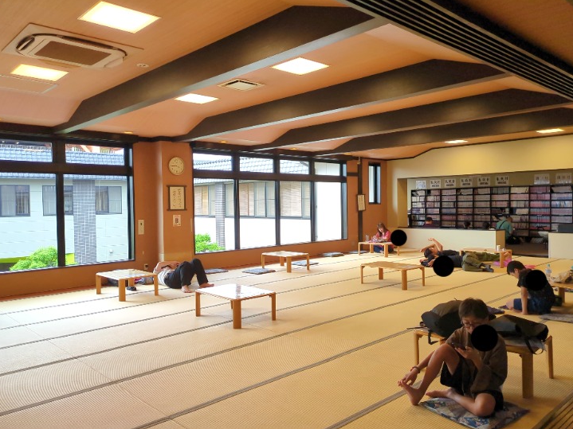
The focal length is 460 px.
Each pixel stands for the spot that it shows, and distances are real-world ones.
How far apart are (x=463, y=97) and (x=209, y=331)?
4467 millimetres

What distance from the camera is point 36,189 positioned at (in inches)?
283

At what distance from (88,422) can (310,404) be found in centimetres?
134

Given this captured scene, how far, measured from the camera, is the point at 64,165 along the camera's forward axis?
741 cm

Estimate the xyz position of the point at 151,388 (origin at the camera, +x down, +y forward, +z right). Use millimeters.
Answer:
(1229, 3242, -952)

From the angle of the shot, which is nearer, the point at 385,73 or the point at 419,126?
the point at 385,73

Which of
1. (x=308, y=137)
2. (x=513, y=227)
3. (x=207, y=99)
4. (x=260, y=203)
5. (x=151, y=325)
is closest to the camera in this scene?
(x=151, y=325)

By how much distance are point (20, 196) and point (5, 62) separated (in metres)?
3.11

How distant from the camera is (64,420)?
2.79 metres

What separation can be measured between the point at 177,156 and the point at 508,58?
679 centimetres

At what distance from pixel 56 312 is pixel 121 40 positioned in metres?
3.51

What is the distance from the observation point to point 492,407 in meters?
2.59

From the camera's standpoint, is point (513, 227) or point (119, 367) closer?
point (119, 367)

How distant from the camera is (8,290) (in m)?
6.76

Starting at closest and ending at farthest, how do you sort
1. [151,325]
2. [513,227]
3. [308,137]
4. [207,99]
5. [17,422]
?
[17,422] → [151,325] → [207,99] → [308,137] → [513,227]

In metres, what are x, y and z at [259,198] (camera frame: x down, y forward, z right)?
(-0.36, 10.33, -0.60)

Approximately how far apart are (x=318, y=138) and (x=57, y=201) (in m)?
4.47

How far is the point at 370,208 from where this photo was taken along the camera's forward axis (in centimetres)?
1270

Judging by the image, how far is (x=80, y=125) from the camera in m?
6.28

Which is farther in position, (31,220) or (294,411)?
(31,220)

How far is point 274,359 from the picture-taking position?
3.79 meters

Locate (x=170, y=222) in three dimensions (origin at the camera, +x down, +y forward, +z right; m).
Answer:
(0.15, 8.39, -2.09)

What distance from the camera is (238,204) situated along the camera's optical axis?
9.71 m
